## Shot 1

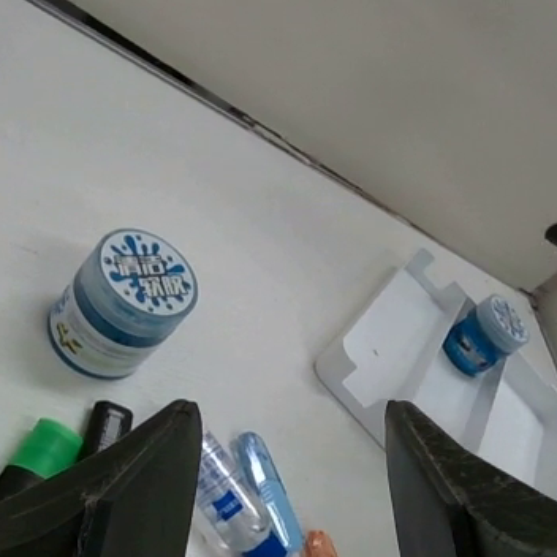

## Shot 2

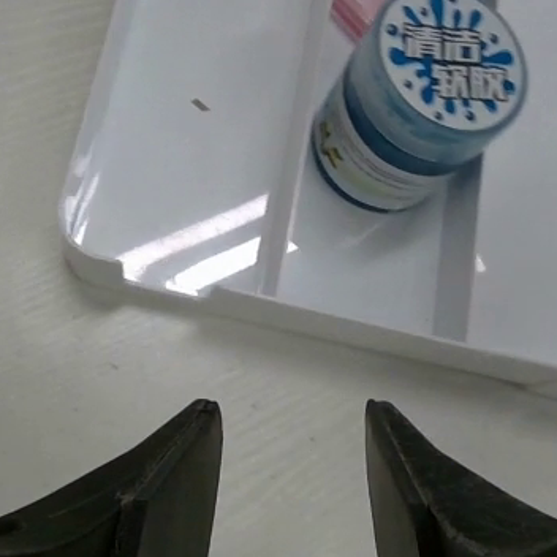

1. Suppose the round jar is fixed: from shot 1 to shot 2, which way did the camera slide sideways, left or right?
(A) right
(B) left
(B) left
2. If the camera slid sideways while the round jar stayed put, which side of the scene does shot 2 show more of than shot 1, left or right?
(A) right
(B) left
(B) left
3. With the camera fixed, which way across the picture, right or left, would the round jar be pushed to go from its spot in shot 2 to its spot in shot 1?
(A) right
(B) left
(B) left
